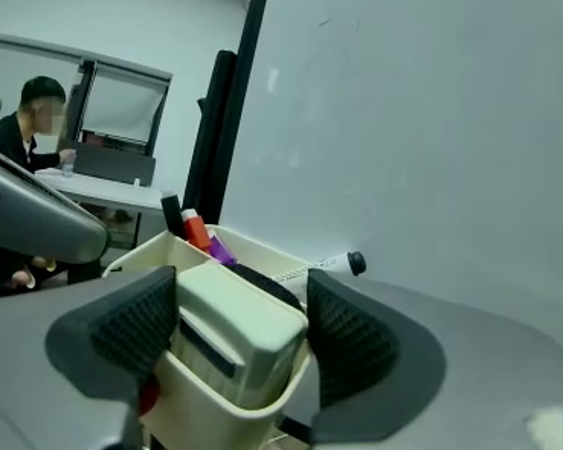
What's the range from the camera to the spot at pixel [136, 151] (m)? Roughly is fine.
1.80

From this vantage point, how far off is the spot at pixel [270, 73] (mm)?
167

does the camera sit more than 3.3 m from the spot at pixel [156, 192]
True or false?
False.

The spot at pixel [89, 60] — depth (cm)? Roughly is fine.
121

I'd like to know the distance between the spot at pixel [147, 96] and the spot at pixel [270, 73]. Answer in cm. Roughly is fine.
213

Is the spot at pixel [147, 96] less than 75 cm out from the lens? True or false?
False.

